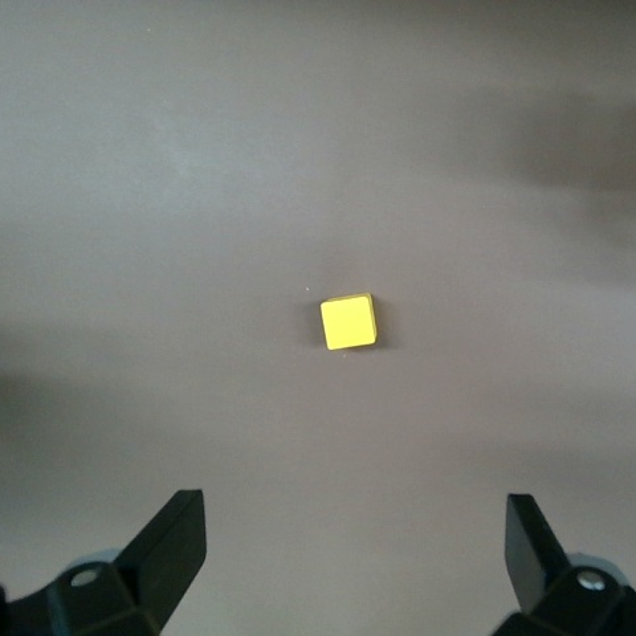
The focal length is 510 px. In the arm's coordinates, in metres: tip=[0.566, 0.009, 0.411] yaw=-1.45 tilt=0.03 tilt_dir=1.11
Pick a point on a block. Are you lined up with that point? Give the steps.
Block: pixel (347, 322)
Spot straight below the gripper: (390, 336)
Error right in the picture ≈ -0.043 m
Error up in the picture ≈ 0.022 m
Picture right, in the arm's axes = (cos(yaw), sin(yaw)) = (cos(-1.45), sin(-1.45)) = (0.121, -0.993)
Picture up, in the arm's axes = (-sin(yaw), cos(yaw)) = (0.993, 0.121)
Move = error right × picture right + error up × picture up = -0.043 × (0.121, -0.993) + 0.022 × (0.993, 0.121) = (0.017, 0.045) m
New position = tip + move = (0.566, 0.009) + (0.017, 0.045) = (0.583, 0.054) m
Length of the move = √(0.017² + 0.045²) = 0.048 m
Lined up (within 0.02 m)? 0.048 ≥ 0.02, so no
